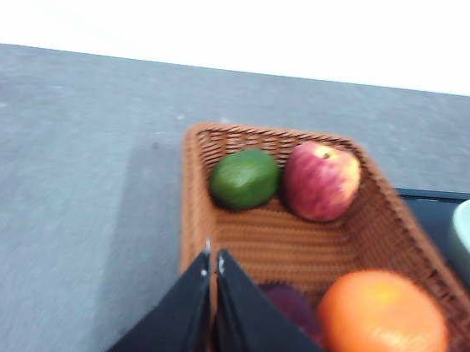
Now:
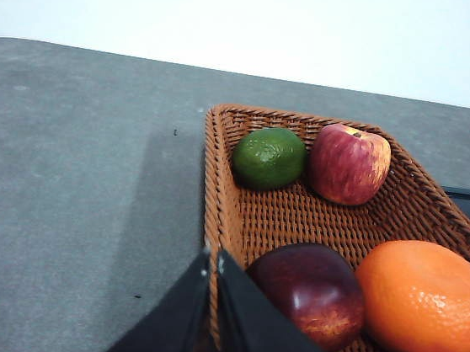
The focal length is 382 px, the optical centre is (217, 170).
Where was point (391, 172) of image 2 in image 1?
[360, 187]
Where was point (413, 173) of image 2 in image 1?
[379, 192]
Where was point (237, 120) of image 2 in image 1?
[214, 139]
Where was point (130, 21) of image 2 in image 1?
[106, 22]
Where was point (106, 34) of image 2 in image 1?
[83, 35]
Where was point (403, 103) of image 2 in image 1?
[382, 92]
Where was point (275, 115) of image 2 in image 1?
[250, 132]
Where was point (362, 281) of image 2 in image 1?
[324, 315]
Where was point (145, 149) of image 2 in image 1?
[126, 168]
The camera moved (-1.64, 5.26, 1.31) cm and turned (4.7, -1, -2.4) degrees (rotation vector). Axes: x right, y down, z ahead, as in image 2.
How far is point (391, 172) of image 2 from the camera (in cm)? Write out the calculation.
Match in image 1: (360, 187)
Lens distortion: small
With the camera's turn undone = (360, 187) rotated by (-4.7, 1, 2.4) degrees = (367, 225)
Disparity in y = 225 - 172 = 53 px
Pixels from centre = 225 - 170 = 55 px
Depth = (focal length * move down - pixels from centre * move ahead) / disparity = (382 * 5.26 - 55 * 1.31) / 53 = (2009.32 - 72.05) / 53 = 1937.27 / 53 = 36.6 cm
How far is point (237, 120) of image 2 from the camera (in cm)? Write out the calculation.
Match in image 1: (214, 139)
Lens distortion: small
With the camera's turn undone = (214, 139) rotated by (-4.7, 1, 2.4) degrees = (221, 170)
Disparity in y = 170 - 120 = 50 px
Pixels from centre = 170 - 170 = 0 px
Depth = (focal length * move down - pixels from centre * move ahead) / disparity = (382 * 5.26 - 0 * 1.31) / 50 = (2009.32 - 0) / 50 = 2009.32 / 50 = 40.2 cm
